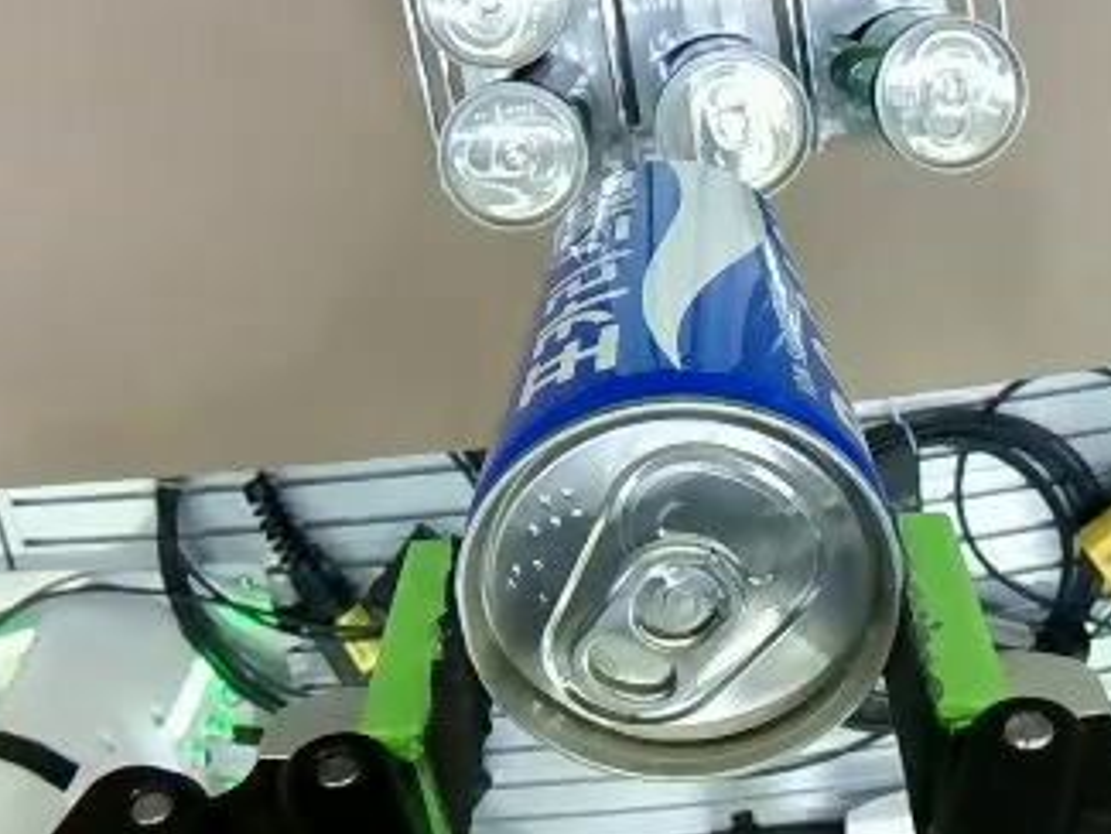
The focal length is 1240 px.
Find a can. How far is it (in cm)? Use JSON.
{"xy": [736, 114], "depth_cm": 39.8}
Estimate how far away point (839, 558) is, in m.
0.130
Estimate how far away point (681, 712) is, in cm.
13.2
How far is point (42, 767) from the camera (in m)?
0.590
